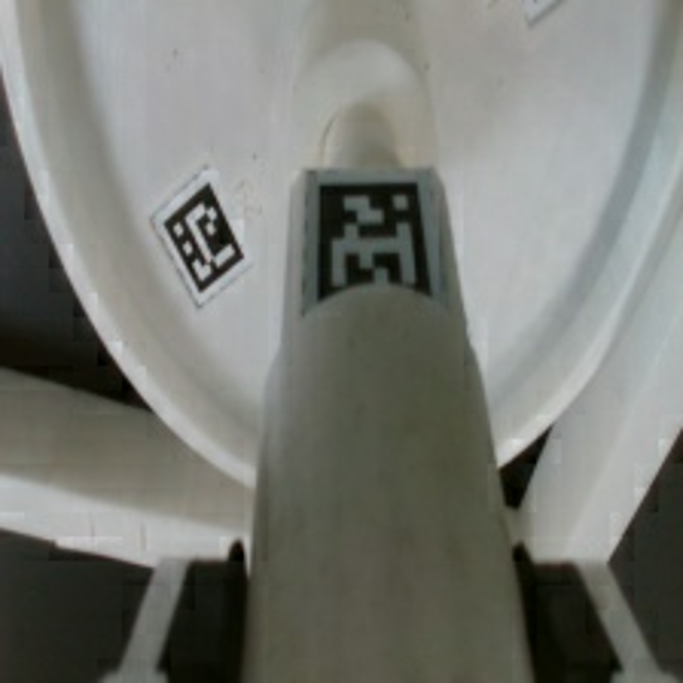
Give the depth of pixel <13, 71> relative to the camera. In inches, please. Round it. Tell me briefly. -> Depth: 5 in.
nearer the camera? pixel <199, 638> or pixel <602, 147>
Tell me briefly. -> Pixel <199, 638> is closer to the camera.
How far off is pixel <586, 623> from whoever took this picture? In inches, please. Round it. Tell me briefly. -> Maybe 3 in.
